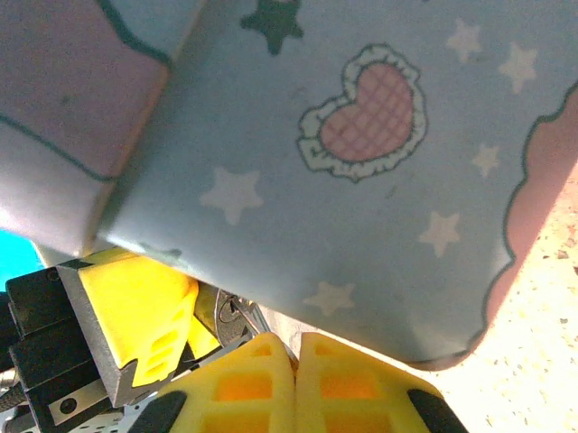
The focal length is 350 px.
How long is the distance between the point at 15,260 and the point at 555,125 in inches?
31.70

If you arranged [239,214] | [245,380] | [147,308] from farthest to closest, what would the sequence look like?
[147,308], [245,380], [239,214]

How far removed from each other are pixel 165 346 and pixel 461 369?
4.74 inches

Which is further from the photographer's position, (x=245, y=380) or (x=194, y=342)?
(x=194, y=342)

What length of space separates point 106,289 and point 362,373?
79 mm

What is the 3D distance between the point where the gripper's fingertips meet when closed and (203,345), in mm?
63

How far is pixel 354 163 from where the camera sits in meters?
0.050

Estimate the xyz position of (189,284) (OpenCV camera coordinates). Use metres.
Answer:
(-0.031, 0.020, 0.107)

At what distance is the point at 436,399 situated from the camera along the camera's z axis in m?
0.060

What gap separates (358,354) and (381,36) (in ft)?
0.202

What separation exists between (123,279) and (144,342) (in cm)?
2.0

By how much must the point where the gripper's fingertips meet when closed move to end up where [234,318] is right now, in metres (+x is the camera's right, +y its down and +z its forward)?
(-0.021, 0.000, 0.032)

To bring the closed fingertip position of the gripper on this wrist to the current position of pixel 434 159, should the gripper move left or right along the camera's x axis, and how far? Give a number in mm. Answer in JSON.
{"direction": "right", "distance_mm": 21}

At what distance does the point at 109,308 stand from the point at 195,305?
0.025 metres

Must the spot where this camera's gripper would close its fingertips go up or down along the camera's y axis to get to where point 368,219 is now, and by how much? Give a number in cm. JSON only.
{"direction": "up", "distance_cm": 3.5}

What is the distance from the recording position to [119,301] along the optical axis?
10.6 cm

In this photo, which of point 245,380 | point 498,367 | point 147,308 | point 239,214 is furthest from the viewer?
point 498,367

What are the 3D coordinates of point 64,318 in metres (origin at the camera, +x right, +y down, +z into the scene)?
(-0.096, 0.042, 0.148)

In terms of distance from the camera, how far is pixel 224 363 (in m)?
0.074

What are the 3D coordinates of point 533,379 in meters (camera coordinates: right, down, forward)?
(0.080, 0.053, 0.116)

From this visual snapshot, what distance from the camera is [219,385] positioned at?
6.8cm

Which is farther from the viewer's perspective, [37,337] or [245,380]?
[37,337]

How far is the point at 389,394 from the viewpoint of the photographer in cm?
6.2

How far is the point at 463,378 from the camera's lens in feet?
0.485

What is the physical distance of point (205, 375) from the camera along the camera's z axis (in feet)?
0.227

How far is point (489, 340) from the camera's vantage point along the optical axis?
13.2cm

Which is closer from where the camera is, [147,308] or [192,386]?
[192,386]
